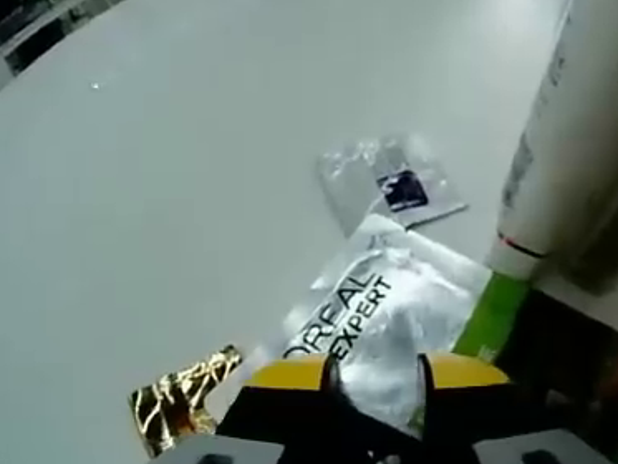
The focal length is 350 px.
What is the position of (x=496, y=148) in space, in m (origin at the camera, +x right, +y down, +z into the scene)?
(0.109, -0.049, 0.182)

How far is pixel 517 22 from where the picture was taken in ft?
0.935

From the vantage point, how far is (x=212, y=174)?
0.684 feet

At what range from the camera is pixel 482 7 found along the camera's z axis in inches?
12.35

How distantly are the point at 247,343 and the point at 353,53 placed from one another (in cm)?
24.2

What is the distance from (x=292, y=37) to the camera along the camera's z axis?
0.309m

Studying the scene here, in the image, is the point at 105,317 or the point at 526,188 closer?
the point at 526,188

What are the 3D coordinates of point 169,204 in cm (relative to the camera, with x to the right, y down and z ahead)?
(-8.5, -1.5, 20.1)

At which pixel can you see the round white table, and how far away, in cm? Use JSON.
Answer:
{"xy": [133, 159], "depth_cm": 23.7}

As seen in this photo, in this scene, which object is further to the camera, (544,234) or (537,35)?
(537,35)

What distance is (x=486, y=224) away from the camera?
0.507ft

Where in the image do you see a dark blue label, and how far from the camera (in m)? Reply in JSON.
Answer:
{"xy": [395, 186], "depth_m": 0.177}

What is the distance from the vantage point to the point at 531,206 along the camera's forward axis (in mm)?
93

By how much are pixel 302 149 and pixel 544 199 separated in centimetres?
14.6

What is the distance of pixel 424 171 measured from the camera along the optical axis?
0.179 meters

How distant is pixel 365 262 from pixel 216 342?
7.6 cm

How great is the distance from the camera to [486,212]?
0.158 m

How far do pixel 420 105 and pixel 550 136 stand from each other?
155 mm

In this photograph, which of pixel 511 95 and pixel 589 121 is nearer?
pixel 589 121

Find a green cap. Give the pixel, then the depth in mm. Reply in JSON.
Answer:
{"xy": [491, 317], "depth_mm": 125}

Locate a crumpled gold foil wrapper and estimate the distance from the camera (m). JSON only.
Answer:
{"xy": [178, 395], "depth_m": 0.135}
